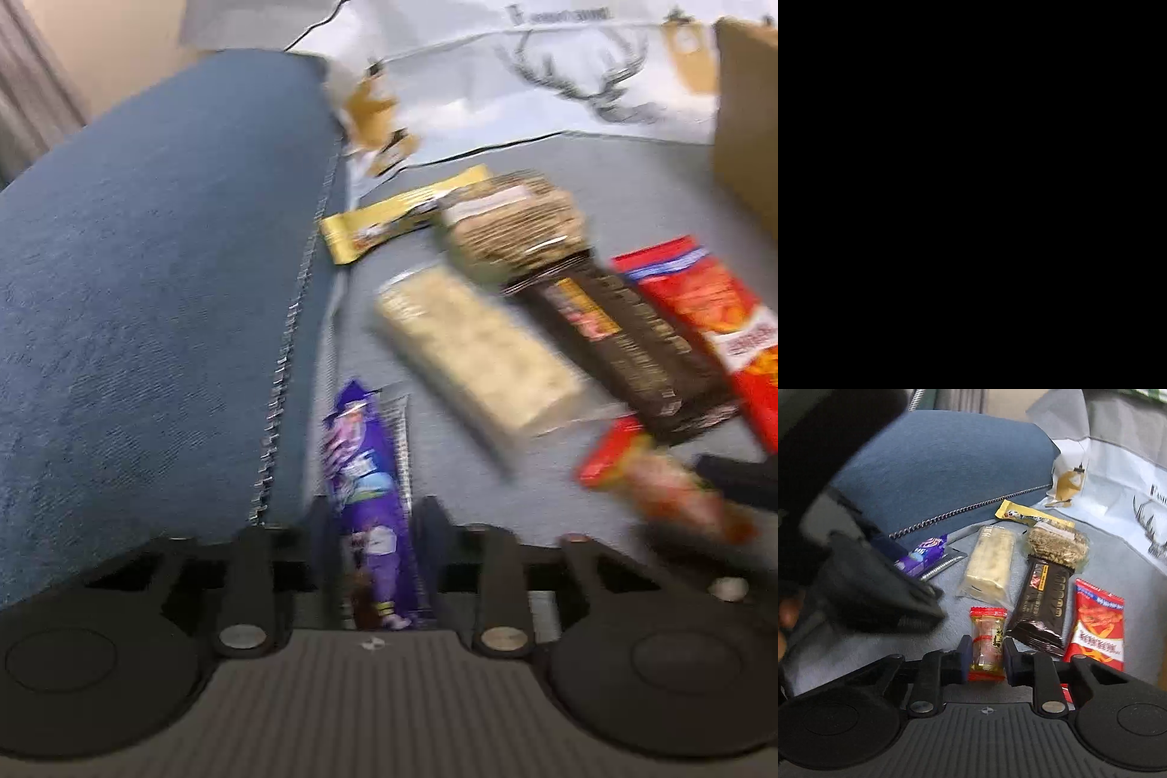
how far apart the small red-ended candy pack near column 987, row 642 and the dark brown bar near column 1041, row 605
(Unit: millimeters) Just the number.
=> 72
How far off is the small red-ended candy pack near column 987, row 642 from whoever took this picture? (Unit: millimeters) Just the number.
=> 141
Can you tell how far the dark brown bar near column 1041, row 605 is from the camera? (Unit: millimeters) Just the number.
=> 188
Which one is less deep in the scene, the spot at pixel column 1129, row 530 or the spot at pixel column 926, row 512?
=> spot at pixel column 926, row 512
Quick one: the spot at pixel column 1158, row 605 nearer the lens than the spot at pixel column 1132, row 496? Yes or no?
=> Yes.
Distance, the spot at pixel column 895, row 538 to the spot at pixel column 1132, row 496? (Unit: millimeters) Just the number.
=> 477
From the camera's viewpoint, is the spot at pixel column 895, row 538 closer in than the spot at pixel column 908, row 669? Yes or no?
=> No.
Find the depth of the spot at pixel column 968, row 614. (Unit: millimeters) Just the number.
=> 197
